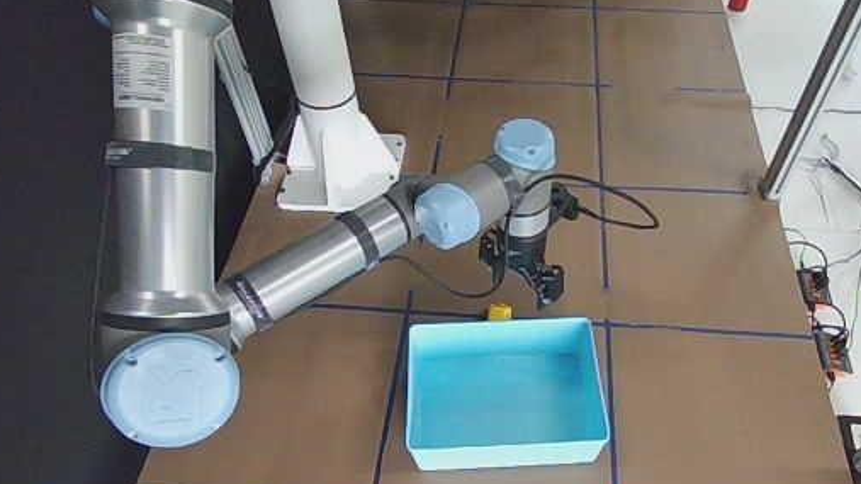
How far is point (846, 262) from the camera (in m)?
1.459
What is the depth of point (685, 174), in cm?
149.6
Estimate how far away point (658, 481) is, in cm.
105.3
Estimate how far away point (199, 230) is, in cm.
59.4
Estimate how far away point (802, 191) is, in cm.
160.9
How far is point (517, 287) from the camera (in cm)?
129.3
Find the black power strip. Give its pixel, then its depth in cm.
(831, 343), 128.8 cm
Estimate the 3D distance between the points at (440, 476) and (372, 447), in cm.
13.1
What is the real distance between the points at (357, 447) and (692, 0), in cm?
174.1
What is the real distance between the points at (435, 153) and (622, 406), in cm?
78.9
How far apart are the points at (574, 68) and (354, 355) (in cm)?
107.7
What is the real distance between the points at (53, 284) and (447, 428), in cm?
64.2
